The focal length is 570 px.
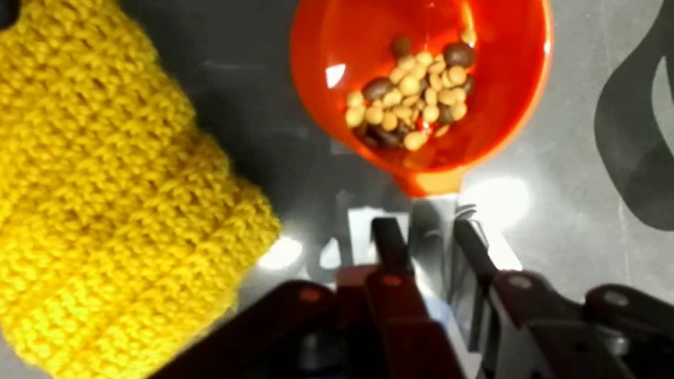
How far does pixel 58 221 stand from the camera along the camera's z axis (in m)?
0.202

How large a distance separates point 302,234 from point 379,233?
101 mm

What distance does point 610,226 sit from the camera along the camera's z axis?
278mm

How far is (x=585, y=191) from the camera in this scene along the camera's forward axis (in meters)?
0.273

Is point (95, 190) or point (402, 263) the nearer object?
point (402, 263)

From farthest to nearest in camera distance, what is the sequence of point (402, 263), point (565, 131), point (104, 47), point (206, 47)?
1. point (565, 131)
2. point (206, 47)
3. point (104, 47)
4. point (402, 263)

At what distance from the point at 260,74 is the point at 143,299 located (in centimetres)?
10.2

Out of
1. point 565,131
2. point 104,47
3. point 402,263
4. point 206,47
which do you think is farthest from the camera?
point 565,131

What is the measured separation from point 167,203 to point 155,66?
2.06 inches

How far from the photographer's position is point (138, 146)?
0.204 m

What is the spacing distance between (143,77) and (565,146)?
18.7 cm

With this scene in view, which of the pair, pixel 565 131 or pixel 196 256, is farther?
pixel 565 131

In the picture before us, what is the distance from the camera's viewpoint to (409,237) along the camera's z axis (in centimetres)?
16.2

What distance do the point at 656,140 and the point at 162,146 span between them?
22.4 centimetres

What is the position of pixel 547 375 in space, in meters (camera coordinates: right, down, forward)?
(0.035, 0.031, 0.096)

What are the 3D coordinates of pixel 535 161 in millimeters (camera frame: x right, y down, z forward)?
(91, -13, 266)

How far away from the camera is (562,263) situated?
0.910 ft

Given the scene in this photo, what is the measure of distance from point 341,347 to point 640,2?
229mm

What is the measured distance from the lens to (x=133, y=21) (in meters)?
0.211

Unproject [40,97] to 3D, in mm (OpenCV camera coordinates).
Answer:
(-103, -32, 197)

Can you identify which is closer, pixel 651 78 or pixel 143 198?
pixel 143 198

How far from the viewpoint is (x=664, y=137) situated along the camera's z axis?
275 millimetres

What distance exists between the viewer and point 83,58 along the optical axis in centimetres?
19.6
